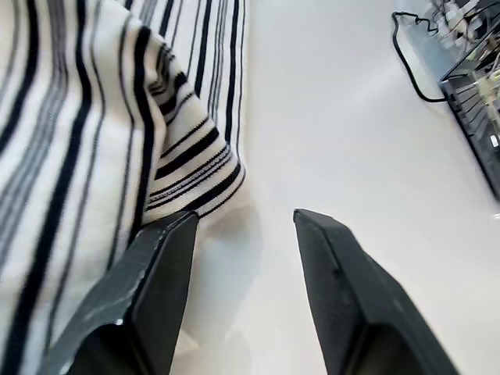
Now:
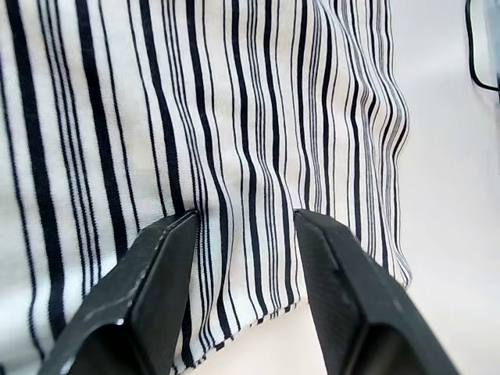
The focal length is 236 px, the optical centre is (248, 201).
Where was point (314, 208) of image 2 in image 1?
hidden
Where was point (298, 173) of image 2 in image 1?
hidden
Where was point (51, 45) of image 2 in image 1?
moved
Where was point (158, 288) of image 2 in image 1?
on the gripper
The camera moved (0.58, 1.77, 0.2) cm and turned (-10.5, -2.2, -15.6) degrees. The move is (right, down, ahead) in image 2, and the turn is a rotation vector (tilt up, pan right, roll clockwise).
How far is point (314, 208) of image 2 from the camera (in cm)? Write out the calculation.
Same point in image 1: hidden, so can't triangulate
Estimated depth ≈ 13.4 cm
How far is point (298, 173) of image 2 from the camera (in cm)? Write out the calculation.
Same point in image 1: hidden, so can't triangulate
Estimated depth ≈ 12.5 cm
